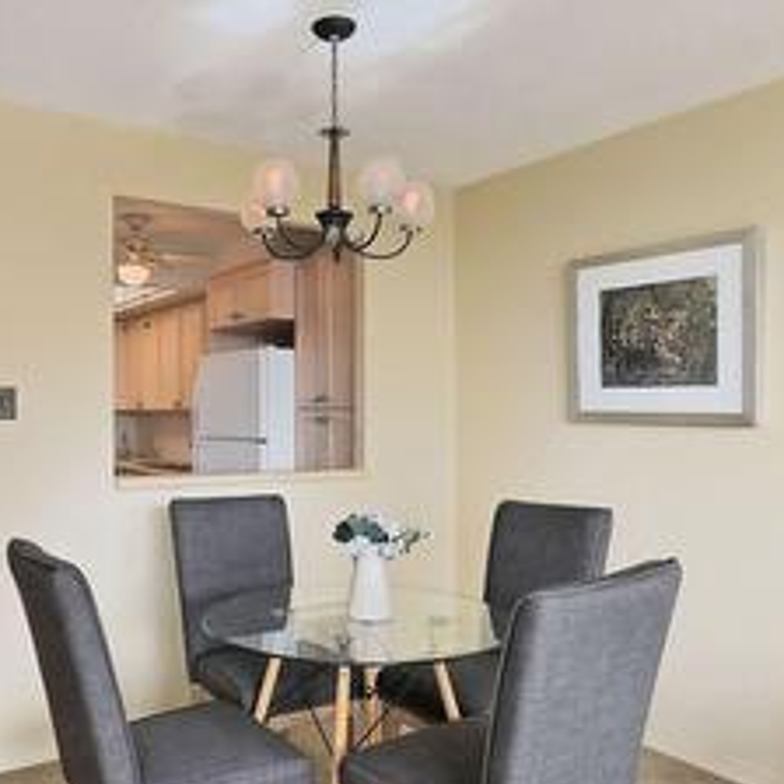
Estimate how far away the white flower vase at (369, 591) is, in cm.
247.1
